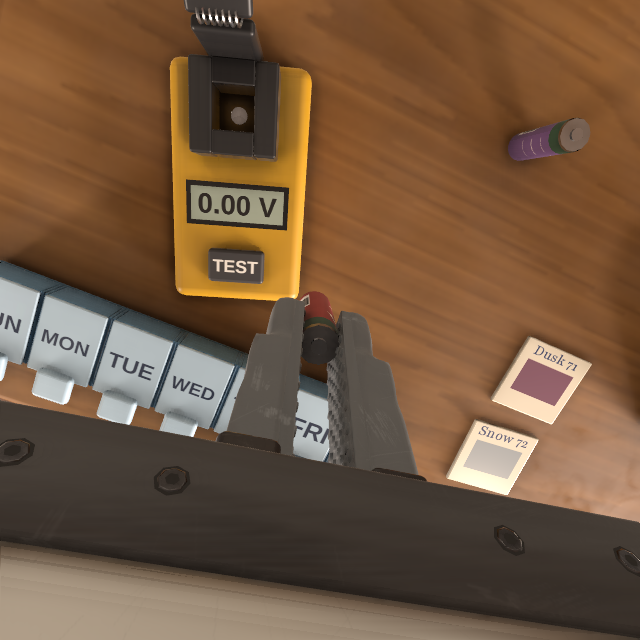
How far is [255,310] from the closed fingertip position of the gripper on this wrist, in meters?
0.108

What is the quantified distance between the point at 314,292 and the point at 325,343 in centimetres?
4.7

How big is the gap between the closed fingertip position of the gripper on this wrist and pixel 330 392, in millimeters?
30

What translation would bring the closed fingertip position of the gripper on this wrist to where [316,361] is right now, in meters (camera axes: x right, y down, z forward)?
(0.000, 0.011, -0.016)

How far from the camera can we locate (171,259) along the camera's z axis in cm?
24.1

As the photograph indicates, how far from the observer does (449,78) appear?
0.723ft

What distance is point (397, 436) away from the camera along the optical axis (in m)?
0.095

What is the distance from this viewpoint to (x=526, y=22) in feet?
0.703

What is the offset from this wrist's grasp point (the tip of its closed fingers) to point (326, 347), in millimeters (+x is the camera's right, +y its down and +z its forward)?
(3, 6, -19)

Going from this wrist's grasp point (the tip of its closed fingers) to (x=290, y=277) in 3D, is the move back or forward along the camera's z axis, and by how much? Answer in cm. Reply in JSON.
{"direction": "forward", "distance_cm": 7.5}

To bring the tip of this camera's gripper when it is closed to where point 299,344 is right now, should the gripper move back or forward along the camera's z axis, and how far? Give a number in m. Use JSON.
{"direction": "back", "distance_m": 0.032}

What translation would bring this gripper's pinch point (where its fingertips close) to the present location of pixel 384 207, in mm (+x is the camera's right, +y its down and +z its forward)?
(39, -69, 86)

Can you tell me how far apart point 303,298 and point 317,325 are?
4.2cm

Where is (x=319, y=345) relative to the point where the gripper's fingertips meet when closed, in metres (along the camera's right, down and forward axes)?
(0.001, 0.005, -0.019)

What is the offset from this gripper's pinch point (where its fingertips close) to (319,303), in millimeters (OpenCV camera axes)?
(1, -10, 6)

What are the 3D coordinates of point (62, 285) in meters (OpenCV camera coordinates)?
(-0.151, -0.020, 0.239)

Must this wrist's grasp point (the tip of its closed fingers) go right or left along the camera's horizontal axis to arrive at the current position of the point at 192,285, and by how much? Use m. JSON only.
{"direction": "left", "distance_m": 0.070}

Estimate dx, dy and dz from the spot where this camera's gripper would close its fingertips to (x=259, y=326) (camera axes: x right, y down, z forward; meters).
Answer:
(-0.037, 0.001, 0.103)

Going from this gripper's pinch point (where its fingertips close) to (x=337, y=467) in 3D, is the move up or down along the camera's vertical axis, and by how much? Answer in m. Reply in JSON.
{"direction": "down", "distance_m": 0.021}
